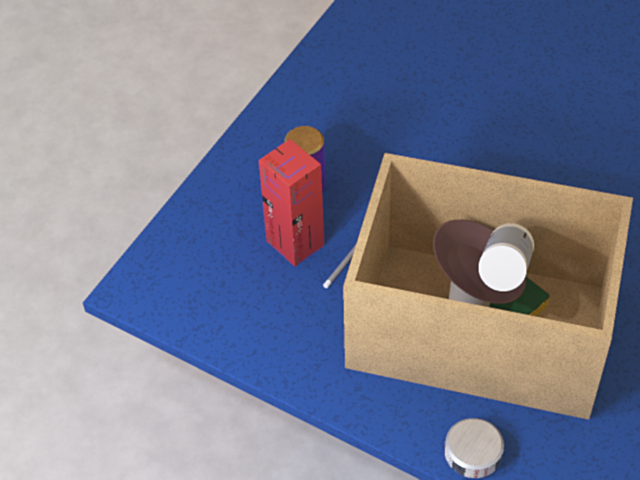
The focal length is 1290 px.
In this image, the depth of the plate at (463, 259) is roughly 2.0 m.
In this image, the depth of the box at (292, 202) is roughly 2.0 m.
In this image, the depth of the can at (474, 448) is roughly 1.9 m.
In this image, the depth of the bottle at (506, 257) is roughly 1.9 m.
In this image, the depth of point (591, 242) is roughly 2.0 m.
In this image, the depth of point (477, 428) is roughly 1.9 m.
